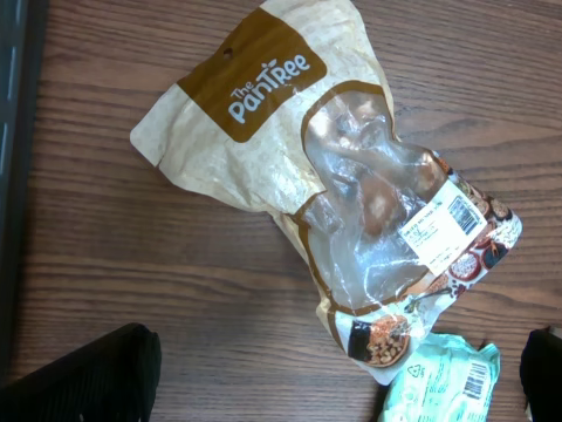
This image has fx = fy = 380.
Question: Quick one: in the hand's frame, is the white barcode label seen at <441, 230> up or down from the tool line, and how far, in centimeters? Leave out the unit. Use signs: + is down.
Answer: 4.0

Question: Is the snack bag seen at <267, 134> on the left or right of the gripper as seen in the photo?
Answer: left

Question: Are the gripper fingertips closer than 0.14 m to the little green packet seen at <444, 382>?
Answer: No.

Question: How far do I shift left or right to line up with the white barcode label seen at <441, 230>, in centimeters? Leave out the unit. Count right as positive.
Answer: 6.5

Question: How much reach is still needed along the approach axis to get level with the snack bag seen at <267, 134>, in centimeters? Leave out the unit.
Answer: 12.6

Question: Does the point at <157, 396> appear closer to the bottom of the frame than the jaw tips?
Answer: Yes.

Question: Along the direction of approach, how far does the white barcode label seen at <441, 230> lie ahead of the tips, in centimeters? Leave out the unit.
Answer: 13.3

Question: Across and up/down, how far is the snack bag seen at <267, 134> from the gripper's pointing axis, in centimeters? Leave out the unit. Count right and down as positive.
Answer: -3.6, -2.1

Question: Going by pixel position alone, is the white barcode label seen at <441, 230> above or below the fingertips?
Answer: Above.

